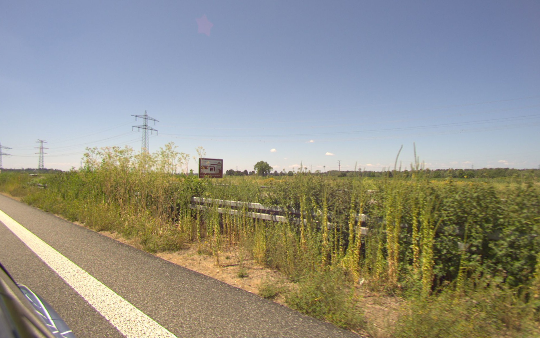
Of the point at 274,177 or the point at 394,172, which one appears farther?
the point at 274,177

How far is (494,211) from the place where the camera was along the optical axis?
319 cm

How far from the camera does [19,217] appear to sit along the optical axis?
9.62 m

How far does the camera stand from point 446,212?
328 centimetres

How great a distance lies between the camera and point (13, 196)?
18315 millimetres

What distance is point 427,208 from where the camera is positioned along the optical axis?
334 centimetres

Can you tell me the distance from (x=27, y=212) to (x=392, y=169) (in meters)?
12.9

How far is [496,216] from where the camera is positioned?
10.4 ft

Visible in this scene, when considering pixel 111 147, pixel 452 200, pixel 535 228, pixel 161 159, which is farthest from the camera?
pixel 111 147

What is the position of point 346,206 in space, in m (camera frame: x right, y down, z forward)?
(1.25, 0.58, 4.35)

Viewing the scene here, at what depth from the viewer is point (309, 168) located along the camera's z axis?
16.0 feet

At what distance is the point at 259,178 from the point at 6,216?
9.98 meters

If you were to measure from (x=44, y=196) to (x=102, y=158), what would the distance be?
633 centimetres

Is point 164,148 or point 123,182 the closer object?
point 164,148

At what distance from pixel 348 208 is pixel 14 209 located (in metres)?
14.2

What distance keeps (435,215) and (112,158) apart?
8.54 metres

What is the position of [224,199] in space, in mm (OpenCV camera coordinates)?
(-1003, 747, 6873)

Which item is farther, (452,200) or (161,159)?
(161,159)

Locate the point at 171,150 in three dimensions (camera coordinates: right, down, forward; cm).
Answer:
(-235, -41, 696)

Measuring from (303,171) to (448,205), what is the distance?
242 cm

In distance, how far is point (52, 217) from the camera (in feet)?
30.8

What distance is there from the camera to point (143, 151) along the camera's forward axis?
335 inches

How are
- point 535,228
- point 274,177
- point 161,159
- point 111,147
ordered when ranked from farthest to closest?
point 111,147
point 161,159
point 274,177
point 535,228
